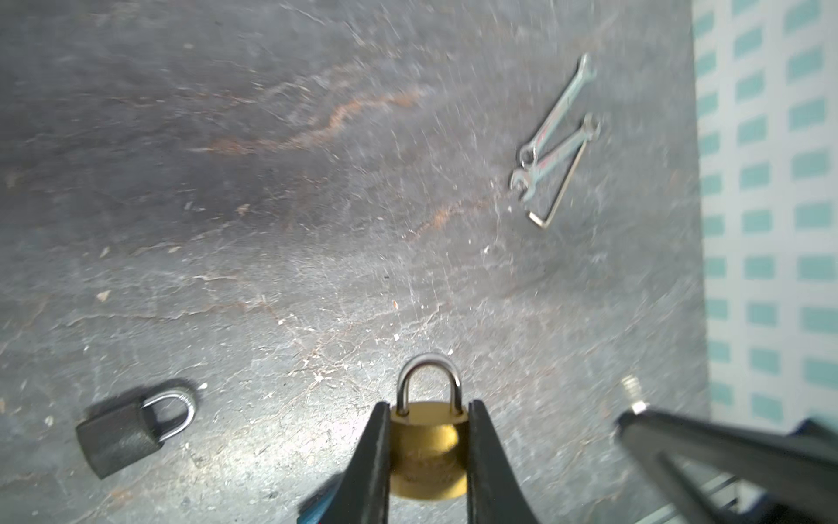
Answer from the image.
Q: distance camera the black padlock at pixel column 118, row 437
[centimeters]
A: 16.6 cm
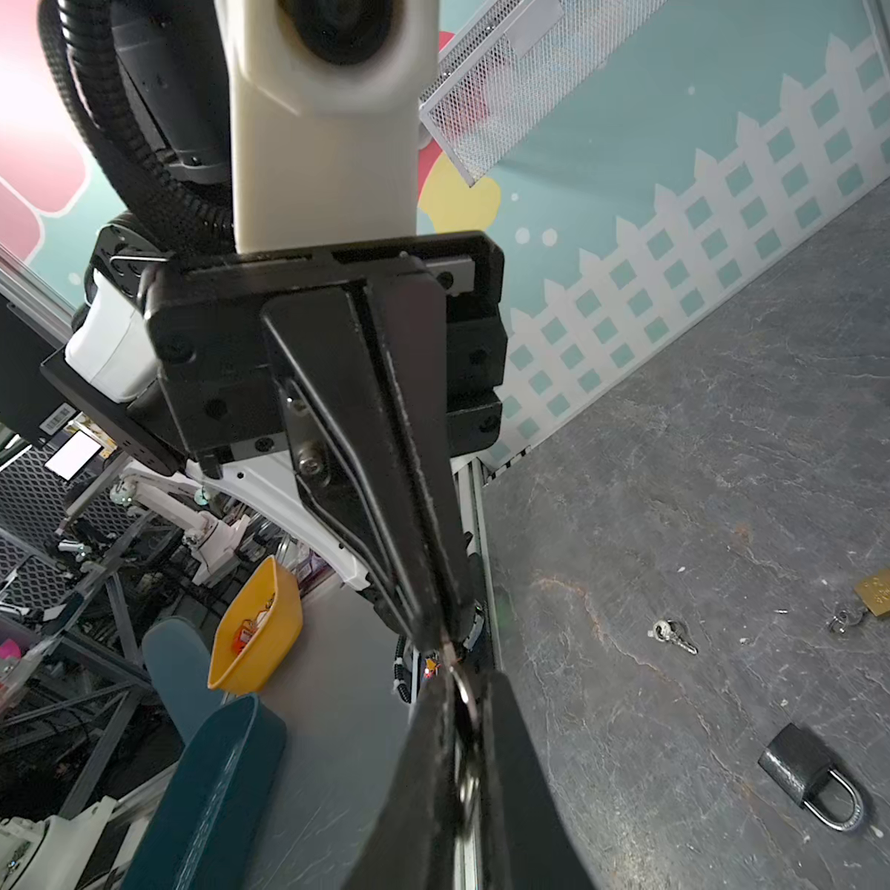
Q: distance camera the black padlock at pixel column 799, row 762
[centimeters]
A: 29.1 cm
